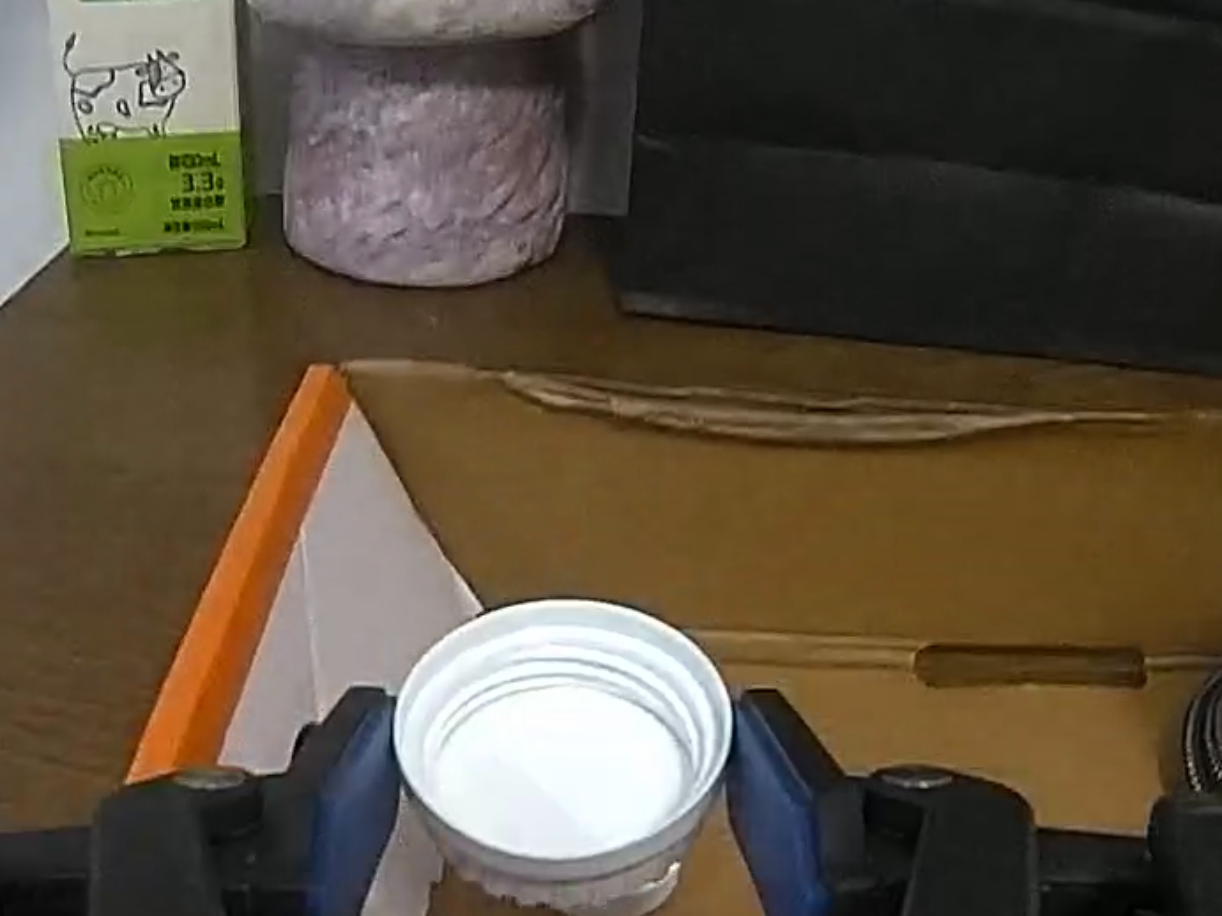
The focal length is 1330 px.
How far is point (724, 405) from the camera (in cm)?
27.4
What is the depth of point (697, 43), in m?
0.430
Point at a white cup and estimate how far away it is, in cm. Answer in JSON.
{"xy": [563, 740], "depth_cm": 14.6}
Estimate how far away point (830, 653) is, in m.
0.298
